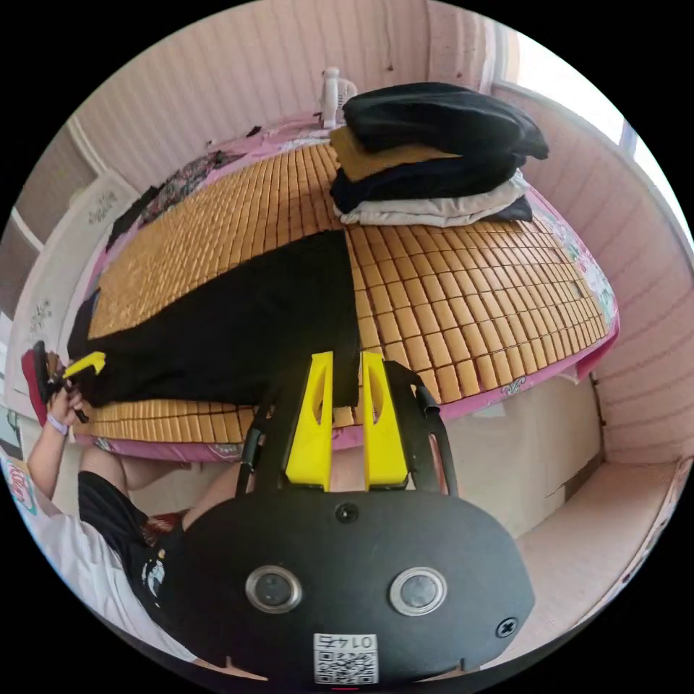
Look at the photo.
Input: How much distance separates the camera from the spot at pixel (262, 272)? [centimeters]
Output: 27.1cm
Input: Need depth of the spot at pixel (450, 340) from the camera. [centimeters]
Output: 21.3cm
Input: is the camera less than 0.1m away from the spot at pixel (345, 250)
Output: no
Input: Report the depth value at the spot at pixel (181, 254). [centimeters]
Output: 35.7cm
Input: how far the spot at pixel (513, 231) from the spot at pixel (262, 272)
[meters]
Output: 0.443m
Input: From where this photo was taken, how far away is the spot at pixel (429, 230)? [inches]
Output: 10.4in
